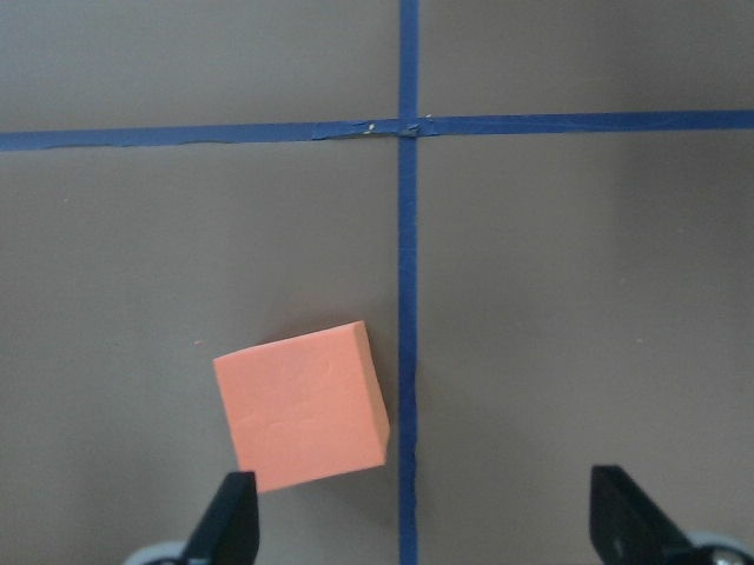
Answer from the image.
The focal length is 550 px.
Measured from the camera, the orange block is 231 millimeters away.
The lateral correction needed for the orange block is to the left.
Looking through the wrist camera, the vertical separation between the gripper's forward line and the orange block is 3 millimeters up.
